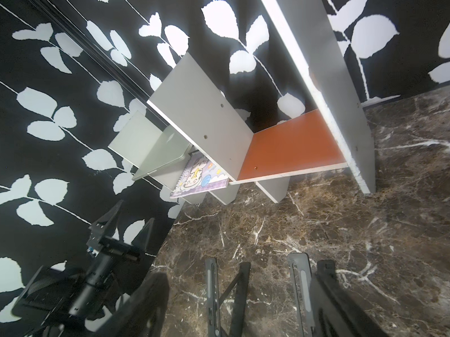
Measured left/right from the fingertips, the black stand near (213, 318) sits 4.3 cm to the left.
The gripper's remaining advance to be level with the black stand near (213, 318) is 13.4 cm.
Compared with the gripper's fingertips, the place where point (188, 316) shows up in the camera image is lower.
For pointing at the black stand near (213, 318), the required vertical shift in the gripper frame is down.
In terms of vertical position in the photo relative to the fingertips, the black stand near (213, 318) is further down.
